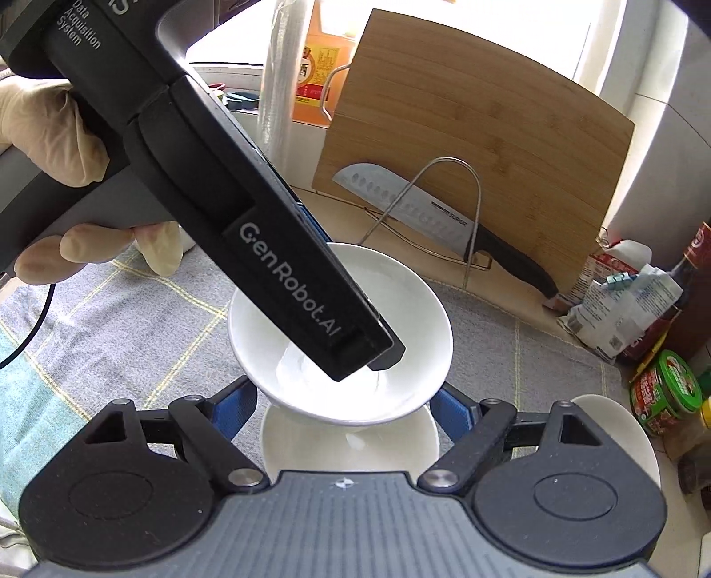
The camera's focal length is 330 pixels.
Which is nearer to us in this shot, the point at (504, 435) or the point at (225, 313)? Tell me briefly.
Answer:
Going with the point at (504, 435).
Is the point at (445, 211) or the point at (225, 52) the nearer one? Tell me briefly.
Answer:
I'd say the point at (445, 211).
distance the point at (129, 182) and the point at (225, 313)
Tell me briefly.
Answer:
It comes to 9.2 inches.
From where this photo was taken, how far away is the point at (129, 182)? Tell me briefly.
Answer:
Approximately 3.2 inches.
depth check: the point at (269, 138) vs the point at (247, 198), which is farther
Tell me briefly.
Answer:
the point at (269, 138)
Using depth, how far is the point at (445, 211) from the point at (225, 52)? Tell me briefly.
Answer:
Somewhere around 22.3 inches.
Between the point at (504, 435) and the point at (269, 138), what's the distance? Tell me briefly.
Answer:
My estimate is 16.7 inches.
